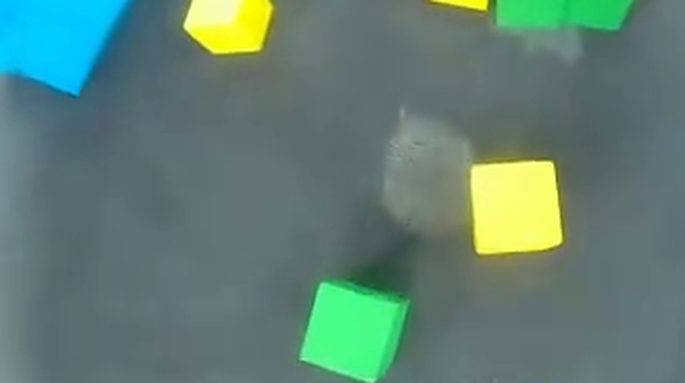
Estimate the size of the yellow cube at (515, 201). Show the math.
Physical span ≈ 3.0 cm
Edges: (513, 163), (519, 253)
Apparent span = sqrt((519 - 513)^2 + (253 - 163)^2) = 90 px
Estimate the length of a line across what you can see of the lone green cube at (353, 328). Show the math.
Physical span ≈ 3.2 cm
Edges: (340, 373), (366, 287)
Apparent span = sqrt((366 - 340)^2 + (373 - 287)^2) = 90 px
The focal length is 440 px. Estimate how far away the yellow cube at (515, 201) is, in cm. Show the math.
Depth = focal length * physical span / apparent span = 440 * 3.0 / 90 = 14.7 cm
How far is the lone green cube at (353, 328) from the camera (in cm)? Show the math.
Depth = focal length * physical span / apparent span = 440 * 3.2 / 90 = 15.6 cm
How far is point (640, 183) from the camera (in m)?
0.158
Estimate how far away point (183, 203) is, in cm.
19.3
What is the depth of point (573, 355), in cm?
15.9
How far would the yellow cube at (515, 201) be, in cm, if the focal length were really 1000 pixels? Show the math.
Depth = focal length * physical span / apparent span = 1000 * 3.0 / 90 = 33.3 cm
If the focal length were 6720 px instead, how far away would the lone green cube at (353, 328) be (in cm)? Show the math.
Depth = focal length * physical span / apparent span = 6720 * 3.2 / 90 = 238.9 cm
